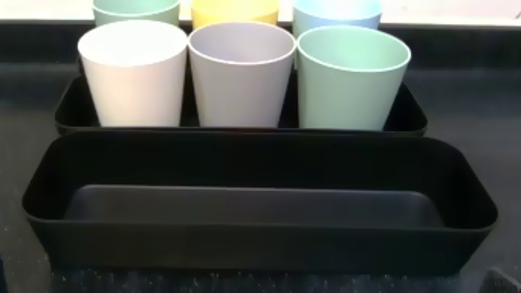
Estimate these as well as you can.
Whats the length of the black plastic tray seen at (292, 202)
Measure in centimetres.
26.1 cm.
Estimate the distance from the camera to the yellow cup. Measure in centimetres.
44.0 cm.
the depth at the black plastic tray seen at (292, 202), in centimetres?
33.4 cm.
